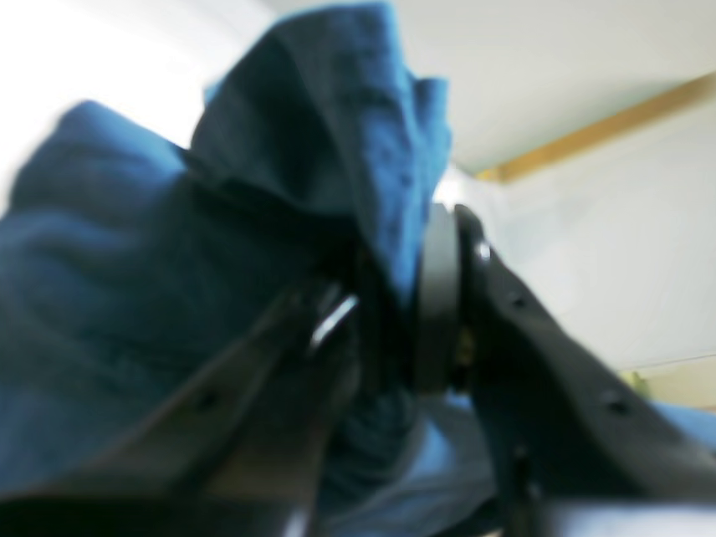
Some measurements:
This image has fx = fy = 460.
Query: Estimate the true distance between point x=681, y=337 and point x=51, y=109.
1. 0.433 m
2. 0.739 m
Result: 2
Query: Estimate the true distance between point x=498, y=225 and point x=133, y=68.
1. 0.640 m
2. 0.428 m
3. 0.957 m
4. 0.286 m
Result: 1
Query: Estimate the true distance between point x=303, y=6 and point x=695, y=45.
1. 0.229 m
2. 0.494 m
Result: 2
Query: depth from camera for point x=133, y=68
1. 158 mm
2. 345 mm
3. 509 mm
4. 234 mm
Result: 2
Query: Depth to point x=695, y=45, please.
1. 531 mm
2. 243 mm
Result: 1
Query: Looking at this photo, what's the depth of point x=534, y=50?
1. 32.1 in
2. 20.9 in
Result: 2
